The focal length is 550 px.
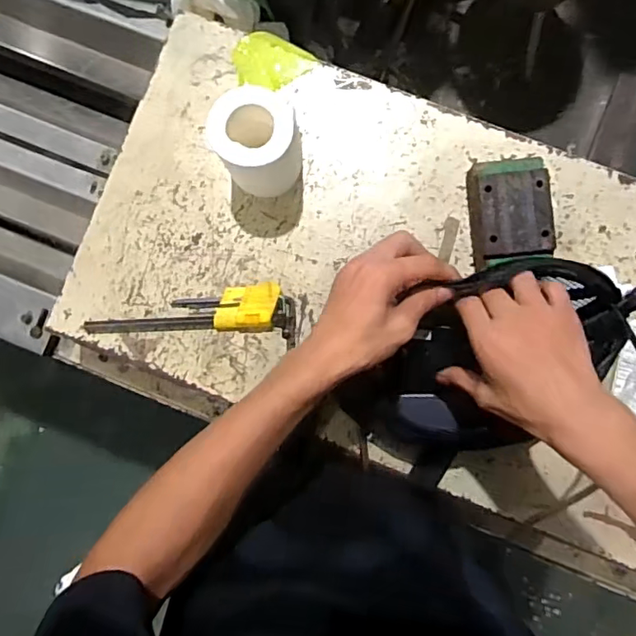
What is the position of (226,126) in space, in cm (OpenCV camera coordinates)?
(-8.3, -17.6, 50.6)

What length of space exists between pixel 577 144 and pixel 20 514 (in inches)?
71.27

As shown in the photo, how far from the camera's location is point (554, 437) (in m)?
0.384

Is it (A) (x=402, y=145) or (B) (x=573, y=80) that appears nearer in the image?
(A) (x=402, y=145)

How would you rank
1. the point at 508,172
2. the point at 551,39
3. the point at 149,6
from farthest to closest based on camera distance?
the point at 551,39 > the point at 149,6 > the point at 508,172

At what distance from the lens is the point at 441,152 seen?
594 millimetres

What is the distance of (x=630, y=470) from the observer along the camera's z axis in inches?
14.10

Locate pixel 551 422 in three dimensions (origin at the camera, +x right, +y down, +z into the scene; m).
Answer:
(0.163, 0.073, 0.384)

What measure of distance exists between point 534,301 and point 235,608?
30.8 centimetres

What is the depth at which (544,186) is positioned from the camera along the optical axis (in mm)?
539

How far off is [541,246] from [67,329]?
0.501 metres

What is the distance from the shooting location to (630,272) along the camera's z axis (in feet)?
1.896

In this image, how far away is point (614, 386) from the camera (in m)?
0.568

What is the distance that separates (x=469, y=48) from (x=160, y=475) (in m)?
1.468

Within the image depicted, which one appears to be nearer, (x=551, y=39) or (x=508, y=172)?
(x=508, y=172)

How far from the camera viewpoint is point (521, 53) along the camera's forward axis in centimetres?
136.9

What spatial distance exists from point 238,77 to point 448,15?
3.684 ft

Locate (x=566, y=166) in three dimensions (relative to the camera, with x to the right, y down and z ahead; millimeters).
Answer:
(265, -161, 588)

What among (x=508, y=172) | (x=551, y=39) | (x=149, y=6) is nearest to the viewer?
(x=508, y=172)

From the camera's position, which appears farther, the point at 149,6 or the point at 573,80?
the point at 573,80

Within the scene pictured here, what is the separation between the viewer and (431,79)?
1.512 meters

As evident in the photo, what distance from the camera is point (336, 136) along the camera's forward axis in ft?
1.964

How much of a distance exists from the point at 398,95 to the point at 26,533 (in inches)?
60.77
